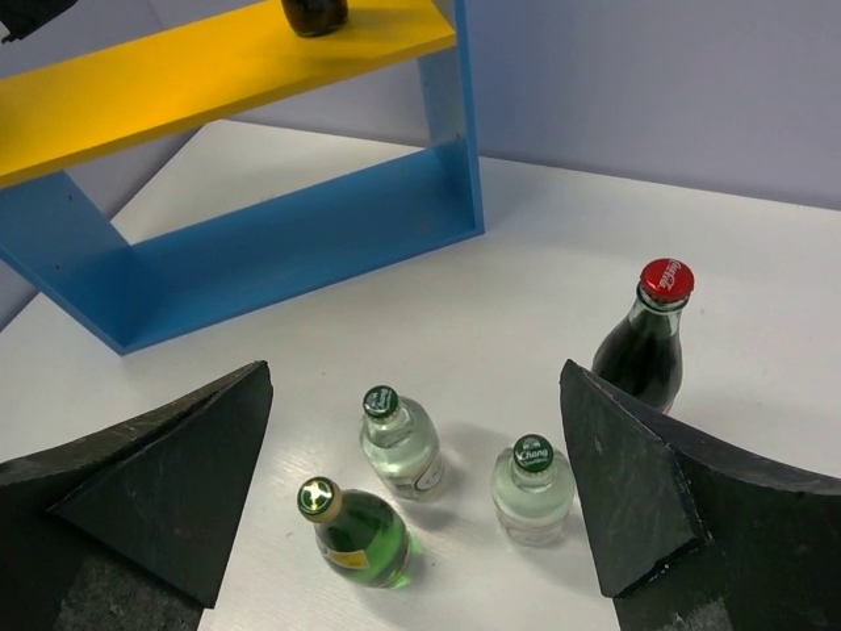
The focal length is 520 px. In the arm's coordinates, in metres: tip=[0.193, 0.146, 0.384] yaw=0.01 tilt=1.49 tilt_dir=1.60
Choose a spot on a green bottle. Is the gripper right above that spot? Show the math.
Green bottle: at (363, 539)
Going straight down, the gripper lands at: (494, 578)
Error right in the image ≈ -0.090 m
Error up in the image ≈ 0.011 m
Image right, in the arm's axes = (cos(yaw), sin(yaw)) = (cos(0.01), sin(0.01)) = (1.000, 0.010)
Image up, in the arm's axes = (-sin(yaw), cos(yaw)) = (-0.010, 1.000)
Move = error right * image right + error up * image up = -0.090 * (1.000, 0.010) + 0.011 * (-0.010, 1.000) = (-0.090, 0.010) m
Target = tip + move = (0.193, 0.146) + (-0.090, 0.010) = (0.103, 0.156) m
Length of the move = sqrt((-0.090)^2 + 0.010^2) = 0.091 m
Lined up (within 0.02 m)? 0.091 >= 0.02, so no
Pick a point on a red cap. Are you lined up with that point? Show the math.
Red cap: at (666, 279)
Going straight down, the gripper lands at: (494, 578)
Error right in the image ≈ 0.116 m
Error up in the image ≈ 0.105 m
Image right, in the arm's axes = (cos(yaw), sin(yaw)) = (cos(0.01), sin(0.01)) = (1.000, 0.010)
Image up, in the arm's axes = (-sin(yaw), cos(yaw)) = (-0.010, 1.000)
Move = error right * image right + error up * image up = 0.116 * (1.000, 0.010) + 0.105 * (-0.010, 1.000) = (0.115, 0.106) m
Target = tip + move = (0.193, 0.146) + (0.115, 0.106) = (0.308, 0.252) m
Length of the move = sqrt(0.115^2 + 0.106^2) = 0.156 m
Lined up (within 0.02 m)? 0.156 >= 0.02, so no
